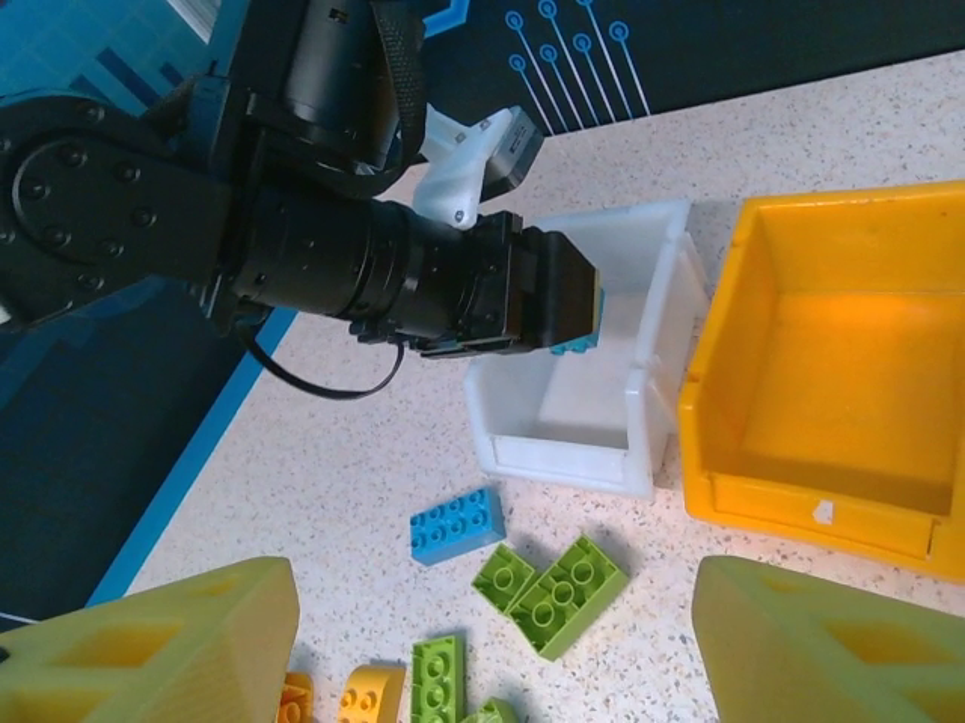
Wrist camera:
<question>Moving the yellow bin near 822,398 away from the photo's centre by pulling: which side is the puller on, right or left? Return JSON.</question>
<answer>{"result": "right"}</answer>
<question>Which half, top or bottom, does the yellow bin near 822,398 occupy after the frame is given a three-quarter turn clockwise? Return JSON.</question>
<answer>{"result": "top"}</answer>
<question>For the small green brick near 578,588 to stay on its side of the gripper but get farther away, must it move left or right in the camera's view? Return JSON.</question>
<answer>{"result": "right"}</answer>
